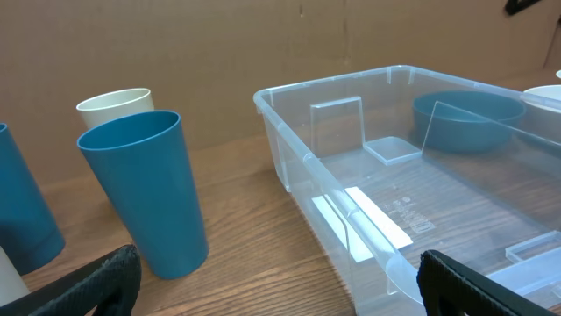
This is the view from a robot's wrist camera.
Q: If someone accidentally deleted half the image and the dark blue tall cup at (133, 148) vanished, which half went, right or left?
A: left
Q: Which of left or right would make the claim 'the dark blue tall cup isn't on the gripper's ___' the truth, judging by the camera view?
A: right
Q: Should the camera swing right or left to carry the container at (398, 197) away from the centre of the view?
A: left
